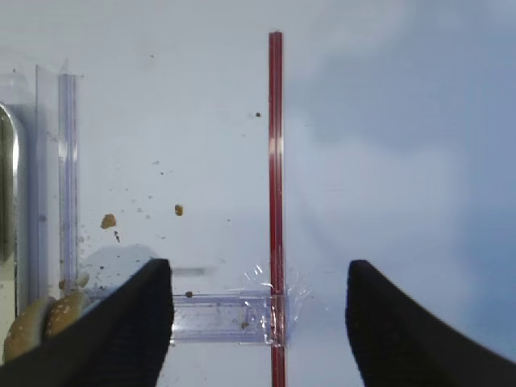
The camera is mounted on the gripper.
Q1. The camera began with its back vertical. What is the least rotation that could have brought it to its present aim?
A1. roughly 87°

